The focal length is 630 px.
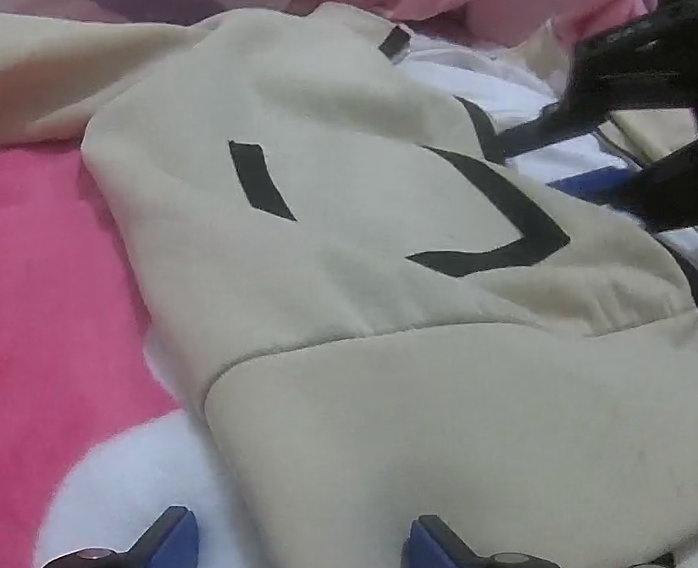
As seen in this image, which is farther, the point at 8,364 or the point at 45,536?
the point at 8,364

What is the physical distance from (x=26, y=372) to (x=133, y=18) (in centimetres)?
39.3

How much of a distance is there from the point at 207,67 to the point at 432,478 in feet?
0.74

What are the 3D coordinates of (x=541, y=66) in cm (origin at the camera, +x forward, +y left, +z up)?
(54.7, -18.2, 20.8)

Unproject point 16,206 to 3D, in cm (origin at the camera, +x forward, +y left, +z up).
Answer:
(24.4, 14.3, 3.8)

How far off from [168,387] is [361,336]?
57 mm

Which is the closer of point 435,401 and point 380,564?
point 380,564

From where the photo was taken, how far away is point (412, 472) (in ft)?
0.48

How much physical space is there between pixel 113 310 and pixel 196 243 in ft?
0.12

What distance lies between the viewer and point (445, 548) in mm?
110

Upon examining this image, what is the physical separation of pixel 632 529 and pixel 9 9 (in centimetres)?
55.0

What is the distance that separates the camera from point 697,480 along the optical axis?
17.0 cm

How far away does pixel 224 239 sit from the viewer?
7.97 inches

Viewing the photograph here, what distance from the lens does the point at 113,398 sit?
165 mm

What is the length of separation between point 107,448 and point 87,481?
1.1cm

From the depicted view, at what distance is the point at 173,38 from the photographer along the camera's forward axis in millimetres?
318

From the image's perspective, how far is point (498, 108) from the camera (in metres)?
0.45

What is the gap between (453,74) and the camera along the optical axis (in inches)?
19.45

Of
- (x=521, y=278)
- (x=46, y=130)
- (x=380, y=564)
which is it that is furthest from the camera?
(x=46, y=130)

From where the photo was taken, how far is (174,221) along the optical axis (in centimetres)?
21.0

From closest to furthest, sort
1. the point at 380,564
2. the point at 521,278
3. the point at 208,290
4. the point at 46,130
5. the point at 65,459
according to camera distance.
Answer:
the point at 380,564, the point at 65,459, the point at 208,290, the point at 521,278, the point at 46,130

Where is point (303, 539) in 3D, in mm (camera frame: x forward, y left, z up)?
(124, 9, -54)

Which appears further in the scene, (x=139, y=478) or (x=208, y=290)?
(x=208, y=290)
